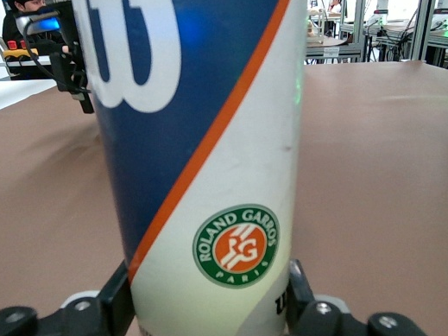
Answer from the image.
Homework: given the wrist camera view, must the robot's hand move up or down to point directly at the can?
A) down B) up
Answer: B) up
